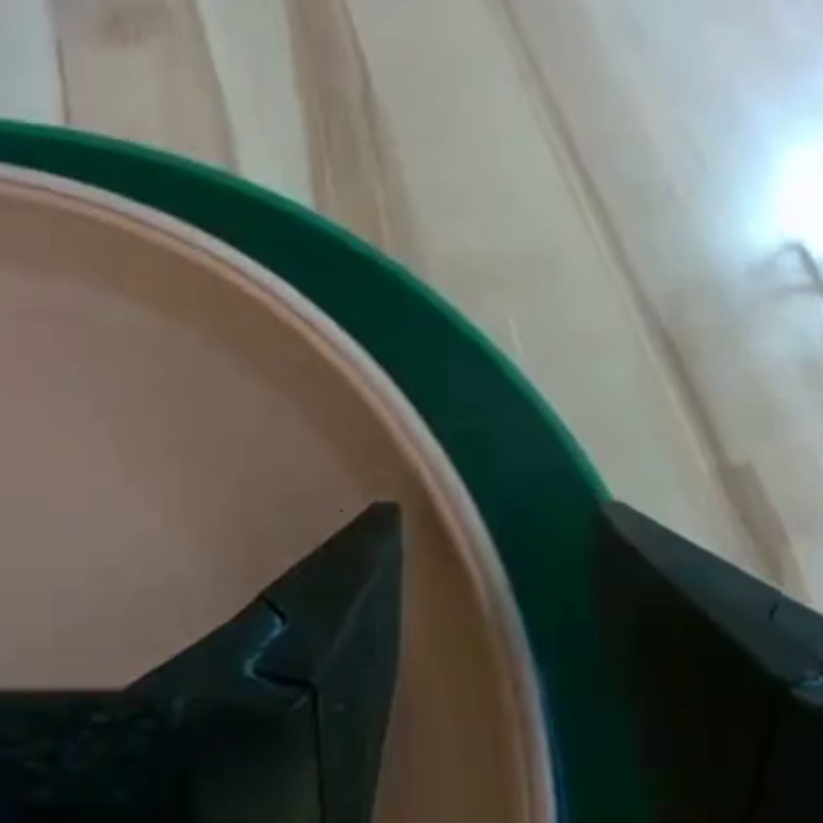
Q: how far forward must the claw go to be level with the green plate seen at (531, 478)
Measure in centimeters. Format: JSON
A: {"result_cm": 3}
